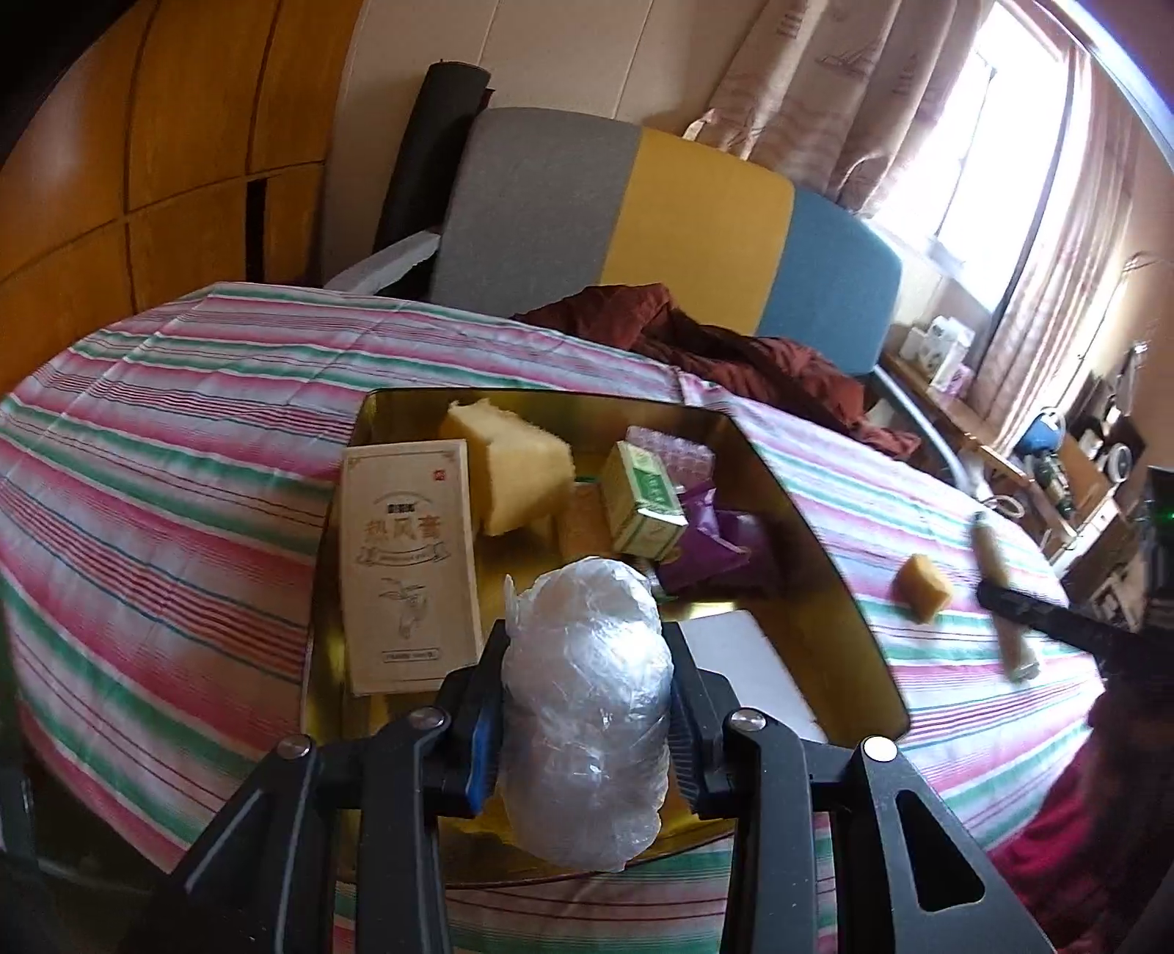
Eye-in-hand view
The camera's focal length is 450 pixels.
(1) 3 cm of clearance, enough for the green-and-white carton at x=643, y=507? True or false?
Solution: false
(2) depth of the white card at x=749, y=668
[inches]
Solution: 8.3
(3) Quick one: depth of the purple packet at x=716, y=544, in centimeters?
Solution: 25.7
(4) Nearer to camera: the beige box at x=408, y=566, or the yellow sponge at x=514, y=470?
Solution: beige box
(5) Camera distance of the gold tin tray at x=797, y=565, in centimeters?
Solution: 27.3
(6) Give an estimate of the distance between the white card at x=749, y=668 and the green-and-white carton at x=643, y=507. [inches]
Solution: 4.0
